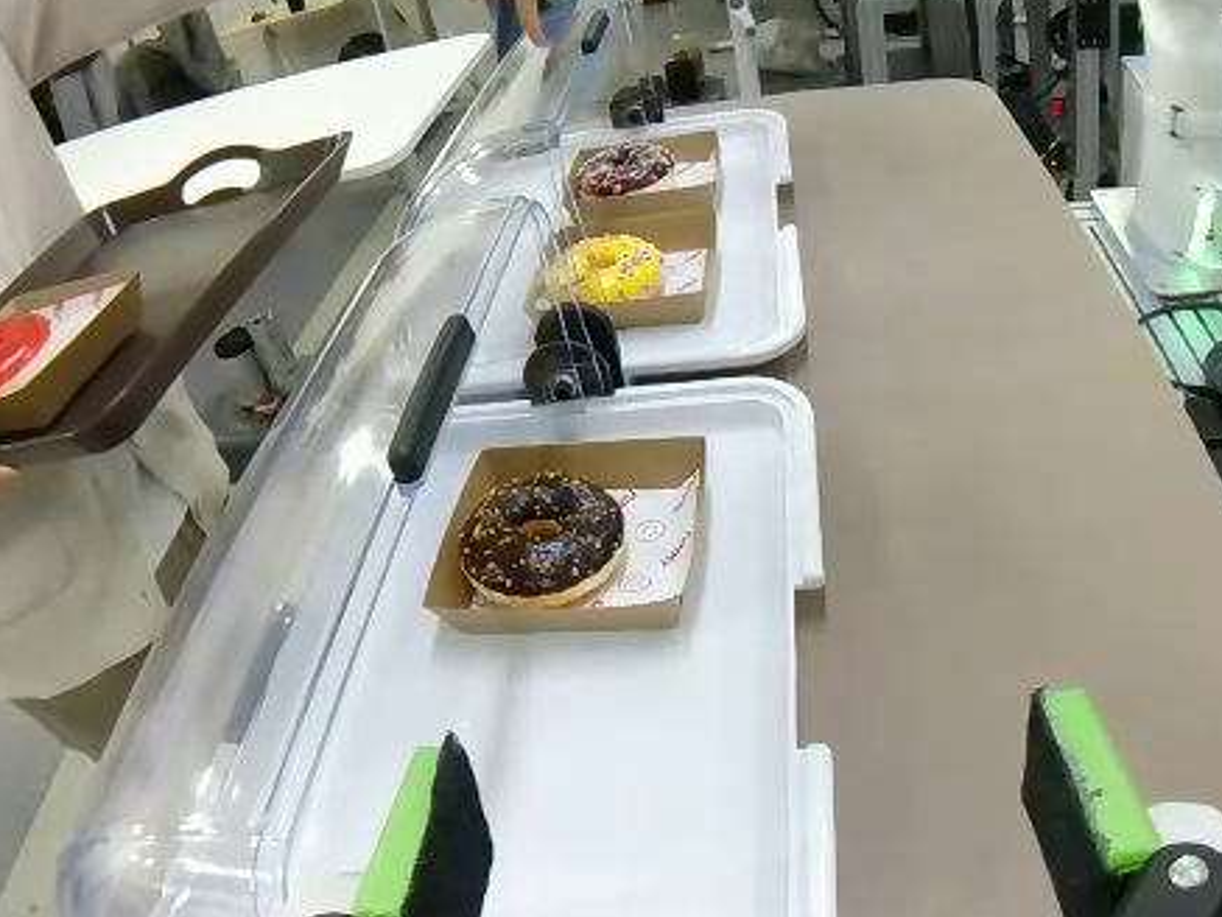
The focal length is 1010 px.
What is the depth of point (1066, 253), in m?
0.754
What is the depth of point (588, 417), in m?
0.639
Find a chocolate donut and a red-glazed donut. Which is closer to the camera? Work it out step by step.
Chocolate donut: at (543, 538), depth ≈ 55.4 cm
Red-glazed donut: at (4, 350), depth ≈ 45.2 cm
Comparison: 45.2 < 55.4
Answer: red-glazed donut
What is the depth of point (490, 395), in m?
0.688
